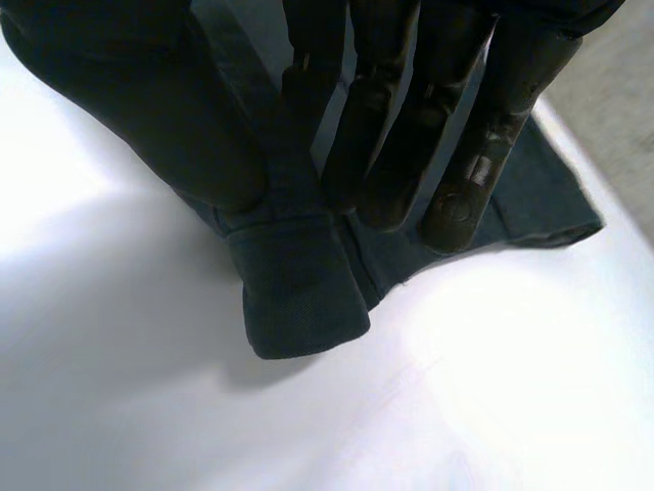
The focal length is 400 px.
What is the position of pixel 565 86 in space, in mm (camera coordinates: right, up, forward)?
(361, 232, 595)

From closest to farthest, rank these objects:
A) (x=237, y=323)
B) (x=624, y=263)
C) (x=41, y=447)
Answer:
(x=41, y=447) → (x=237, y=323) → (x=624, y=263)

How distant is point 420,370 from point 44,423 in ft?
0.525

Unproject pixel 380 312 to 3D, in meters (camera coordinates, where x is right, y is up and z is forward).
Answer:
(0.030, -0.037, 0.213)

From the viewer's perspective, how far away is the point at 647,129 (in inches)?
21.35

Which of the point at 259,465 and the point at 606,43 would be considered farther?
the point at 606,43

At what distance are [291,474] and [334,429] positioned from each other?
2.6 cm

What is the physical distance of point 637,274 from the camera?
1.631 ft

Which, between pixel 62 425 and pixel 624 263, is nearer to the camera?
pixel 62 425

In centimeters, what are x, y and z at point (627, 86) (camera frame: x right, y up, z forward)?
(41.6, 21.3, 54.5)

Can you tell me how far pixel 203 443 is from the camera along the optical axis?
0.143 m

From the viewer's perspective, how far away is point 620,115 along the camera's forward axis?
21.97 inches

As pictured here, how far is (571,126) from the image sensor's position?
0.602m

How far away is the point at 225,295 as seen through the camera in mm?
174

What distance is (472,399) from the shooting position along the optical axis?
21.7cm

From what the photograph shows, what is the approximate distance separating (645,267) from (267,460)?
23.12 inches

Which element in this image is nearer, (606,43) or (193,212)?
(193,212)

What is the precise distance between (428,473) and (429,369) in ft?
0.157

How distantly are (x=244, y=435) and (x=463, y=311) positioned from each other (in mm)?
151

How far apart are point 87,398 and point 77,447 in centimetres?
1.5

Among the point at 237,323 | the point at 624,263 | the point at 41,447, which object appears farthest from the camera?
the point at 624,263

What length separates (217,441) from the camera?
0.146 metres

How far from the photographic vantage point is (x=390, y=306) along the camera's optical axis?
0.719ft
